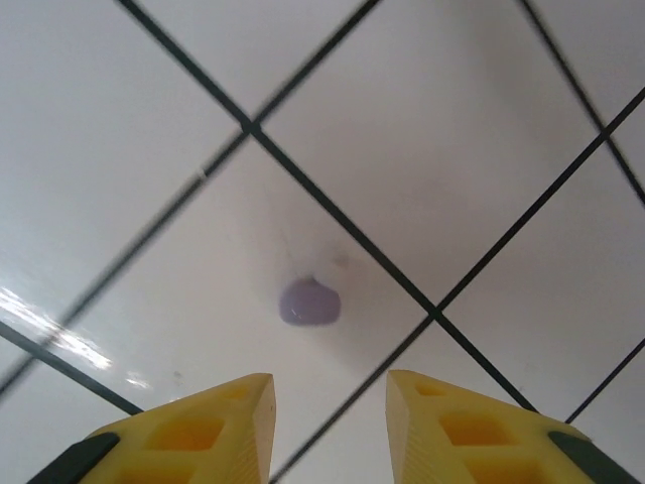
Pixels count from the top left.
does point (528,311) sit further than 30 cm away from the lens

Nope

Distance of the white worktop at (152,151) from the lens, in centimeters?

12.3

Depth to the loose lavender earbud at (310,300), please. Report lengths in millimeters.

146

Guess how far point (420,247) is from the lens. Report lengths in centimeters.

15.2

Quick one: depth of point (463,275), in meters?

0.159

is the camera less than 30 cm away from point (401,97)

Yep

